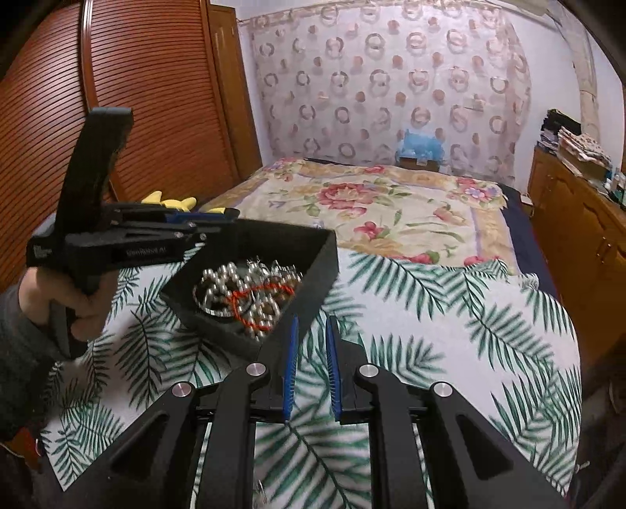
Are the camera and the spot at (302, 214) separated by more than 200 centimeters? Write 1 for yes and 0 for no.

0

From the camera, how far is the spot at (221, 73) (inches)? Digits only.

37.3

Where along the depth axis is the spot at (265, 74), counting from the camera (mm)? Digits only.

1644

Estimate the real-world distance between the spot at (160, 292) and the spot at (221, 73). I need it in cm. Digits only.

136.4

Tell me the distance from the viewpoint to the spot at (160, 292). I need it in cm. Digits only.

18.9

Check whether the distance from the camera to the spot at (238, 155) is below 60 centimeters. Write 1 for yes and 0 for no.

0

